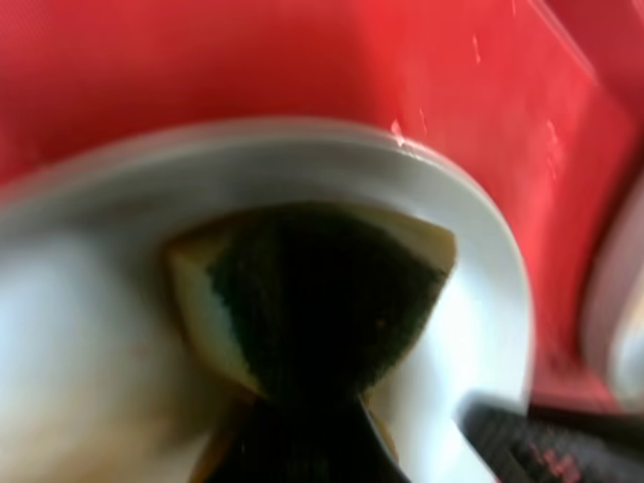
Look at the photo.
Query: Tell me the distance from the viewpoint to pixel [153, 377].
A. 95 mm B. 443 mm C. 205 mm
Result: A.
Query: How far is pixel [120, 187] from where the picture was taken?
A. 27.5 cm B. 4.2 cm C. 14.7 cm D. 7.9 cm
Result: D.
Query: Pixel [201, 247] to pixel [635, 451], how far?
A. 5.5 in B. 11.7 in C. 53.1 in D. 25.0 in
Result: A.
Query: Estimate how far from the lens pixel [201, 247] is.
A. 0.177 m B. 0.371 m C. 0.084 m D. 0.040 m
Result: C.
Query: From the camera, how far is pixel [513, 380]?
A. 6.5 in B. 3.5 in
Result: A.
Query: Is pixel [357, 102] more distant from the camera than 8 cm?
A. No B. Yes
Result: B.
